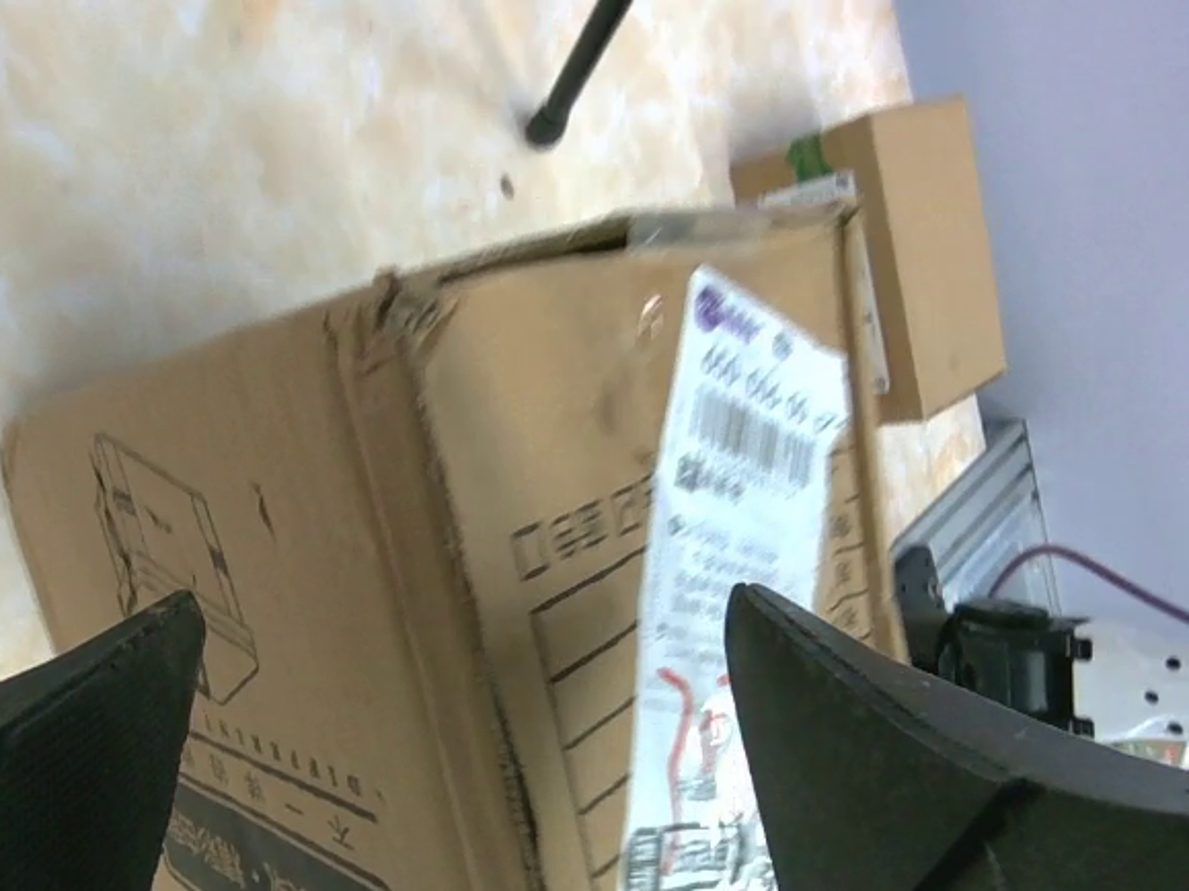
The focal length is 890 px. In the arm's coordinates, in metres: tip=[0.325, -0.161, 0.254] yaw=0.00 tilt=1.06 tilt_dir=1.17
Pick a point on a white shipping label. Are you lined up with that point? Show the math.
White shipping label: at (758, 380)
Going straight down, the gripper lands at: (468, 608)
Gap right in the picture ≈ 0.072 m
Gap up in the picture ≈ 0.045 m
Picture right, in the arm's axes = (cos(yaw), sin(yaw)) = (cos(0.00), sin(0.00)) = (1.000, 0.000)
Picture up, in the arm's axes = (-sin(yaw), cos(yaw)) = (0.000, 1.000)
Move = gap right × picture right + gap up × picture up = 0.072 × (1.000, 0.000) + 0.045 × (0.000, 1.000) = (0.072, 0.045) m
Goal = tip + move = (0.325, -0.161) + (0.072, 0.045) = (0.397, -0.116) m
Distance to move = √(0.072² + 0.045²) = 0.085 m
Lined up (within 0.02 m)? 0.085 ≥ 0.02, so no
